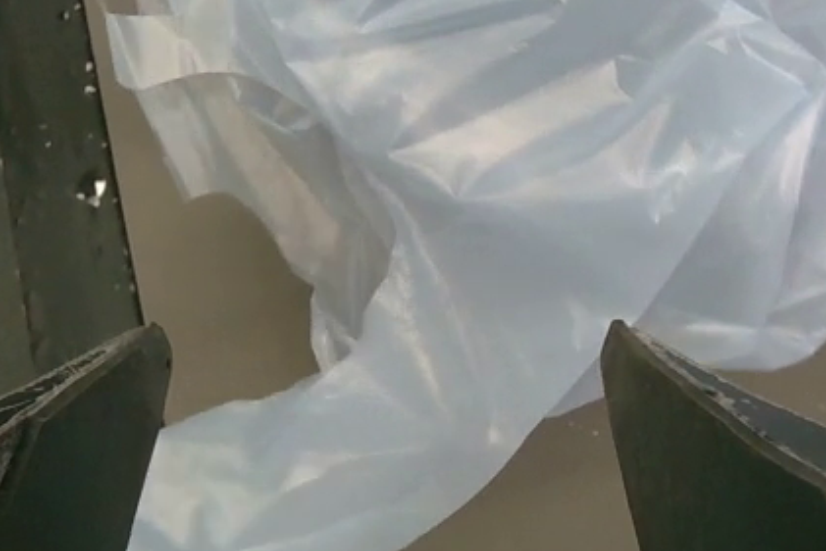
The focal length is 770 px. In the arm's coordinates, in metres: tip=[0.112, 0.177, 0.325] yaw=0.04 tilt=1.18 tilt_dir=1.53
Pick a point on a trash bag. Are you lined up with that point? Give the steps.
Trash bag: pixel (542, 67)
Spot straight below the gripper: (285, 437)
Gap right in the image ≈ 0.048 m
Gap up in the image ≈ 0.081 m
Image right, in the arm's axes = (cos(yaw), sin(yaw)) = (cos(0.04), sin(0.04)) = (0.999, 0.040)
Image up, in the arm's axes = (-sin(yaw), cos(yaw)) = (-0.040, 0.999)
Move = gap right * image right + gap up * image up = 0.048 * (0.999, 0.040) + 0.081 * (-0.040, 0.999) = (0.045, 0.083) m
Goal = tip + move = (0.112, 0.177) + (0.045, 0.083) = (0.157, 0.260) m
Distance to move = sqrt(0.045^2 + 0.083^2) = 0.094 m
Lined up (within 0.02 m)? 0.094 >= 0.02, so no
